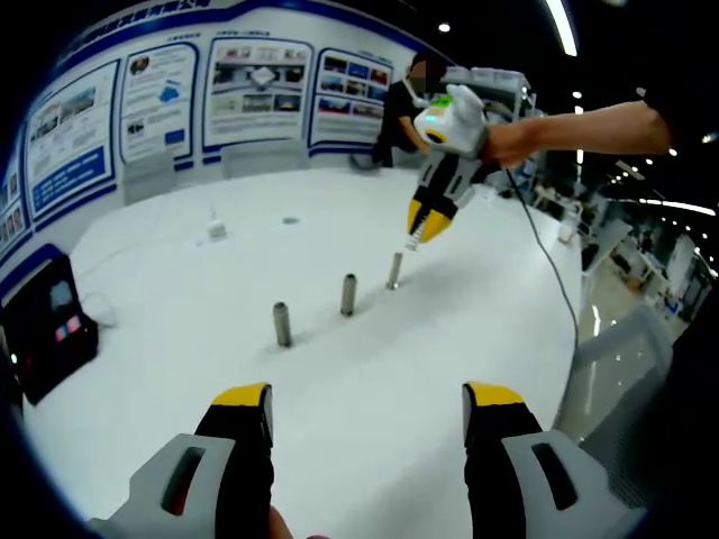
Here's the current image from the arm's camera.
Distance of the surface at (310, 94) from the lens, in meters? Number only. 1.71
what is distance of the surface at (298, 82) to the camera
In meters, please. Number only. 1.56
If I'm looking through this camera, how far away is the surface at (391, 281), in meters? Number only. 0.35
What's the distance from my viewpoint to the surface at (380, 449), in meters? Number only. 0.16
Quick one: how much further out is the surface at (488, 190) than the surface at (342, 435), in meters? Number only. 1.23
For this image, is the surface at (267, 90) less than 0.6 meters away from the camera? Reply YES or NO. NO.
